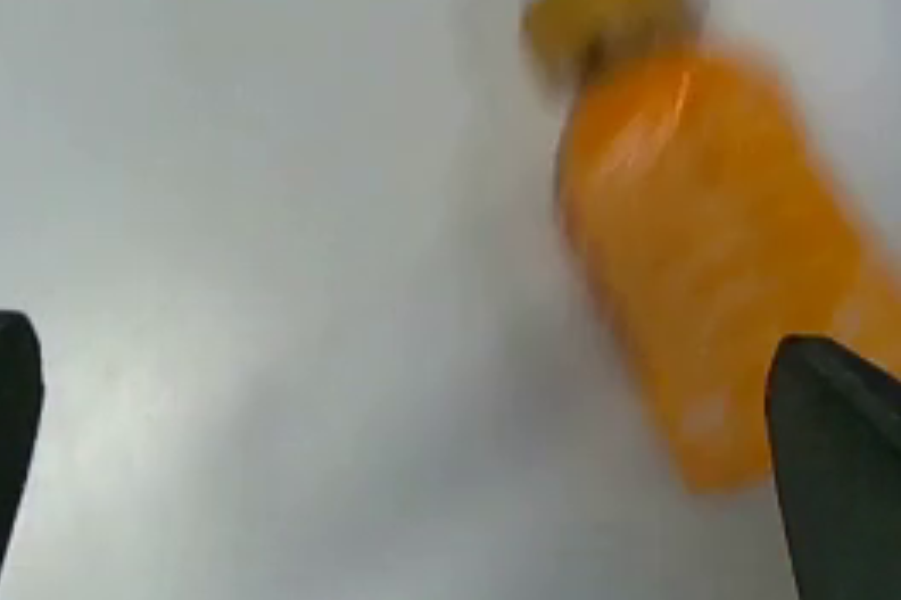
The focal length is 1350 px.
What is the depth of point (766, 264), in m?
0.260
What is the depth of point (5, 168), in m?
0.307
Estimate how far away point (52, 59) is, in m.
0.311
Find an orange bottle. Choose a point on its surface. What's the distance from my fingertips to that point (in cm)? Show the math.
Where the fingertips would meet: pixel (395, 357), depth ≈ 14.9 cm
Orange bottle: pixel (718, 243), depth ≈ 26.4 cm
Forward = object depth - fingertip depth = 26.4 - 14.9 = 11.5 cm
Right of the fingertips ≈ 5.9 cm
Down from the fingertips ≈ -0.9 cm
Total distance = √(forward² + right² + down²) = √(11.5² + 5.9² + (-0.9)²) = 13.0 cm
